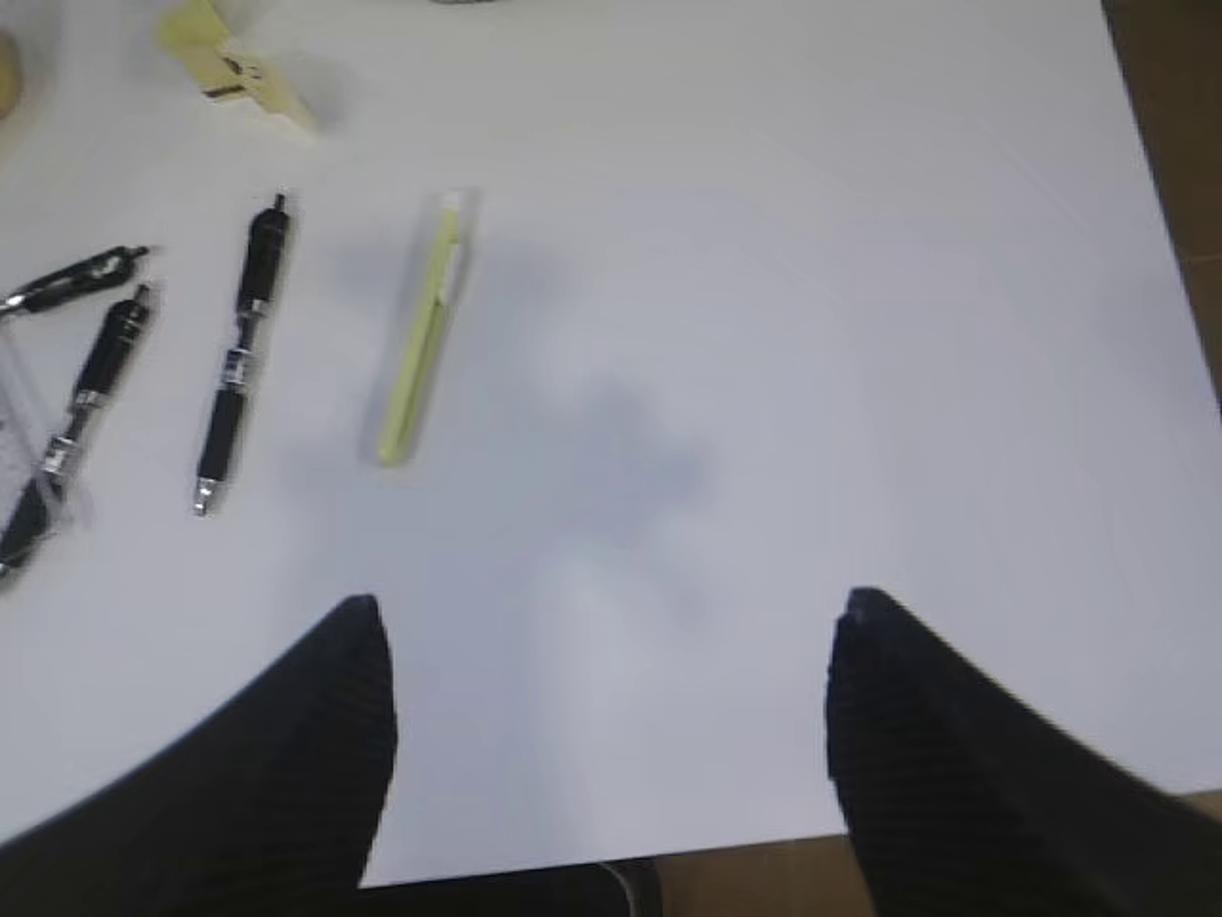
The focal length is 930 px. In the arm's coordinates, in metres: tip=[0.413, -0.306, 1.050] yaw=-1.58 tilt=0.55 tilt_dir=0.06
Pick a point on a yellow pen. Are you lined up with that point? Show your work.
Yellow pen: pixel (447, 256)
Where the gripper would land: (619, 559)
Offset right in the image ≈ -0.074 m
Offset up in the image ≈ 0.131 m
Image right, in the arm's axes = (cos(yaw), sin(yaw)) = (cos(-1.58), sin(-1.58)) = (-0.009, -1.000)
Image up, in the arm's axes = (-sin(yaw), cos(yaw)) = (1.000, -0.009)
Move = offset right × image right + offset up × image up = -0.074 × (-0.009, -1.000) + 0.131 × (1.000, -0.009) = (0.132, 0.073) m
New position = tip + move = (0.413, -0.306) + (0.132, 0.073) = (0.545, -0.233) m
Distance to move = √(0.132² + 0.073²) = 0.151 m
Lined up (within 0.02 m)? 0.151 ≥ 0.02, so no
